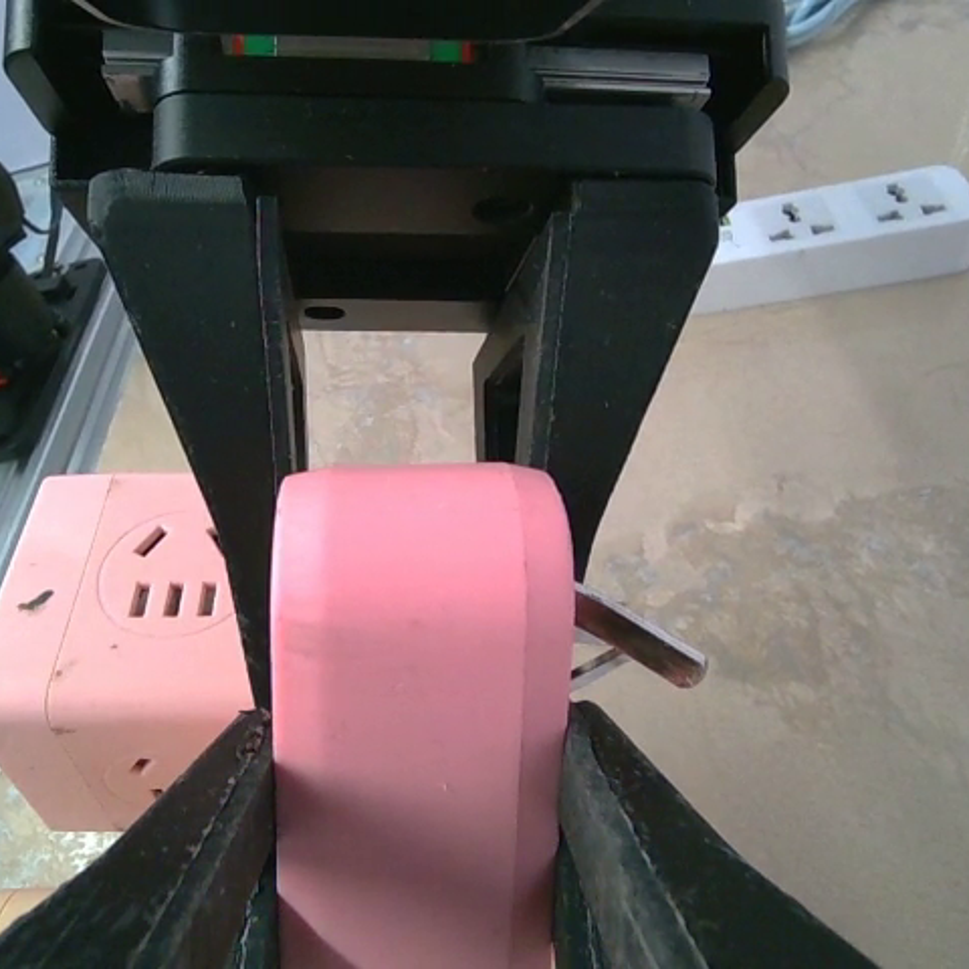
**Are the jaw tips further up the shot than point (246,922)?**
Yes.

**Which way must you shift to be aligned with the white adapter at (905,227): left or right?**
My answer: right.

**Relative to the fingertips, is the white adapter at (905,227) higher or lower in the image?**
The white adapter at (905,227) is higher in the image.

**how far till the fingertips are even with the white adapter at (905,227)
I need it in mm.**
Still 318 millimeters.

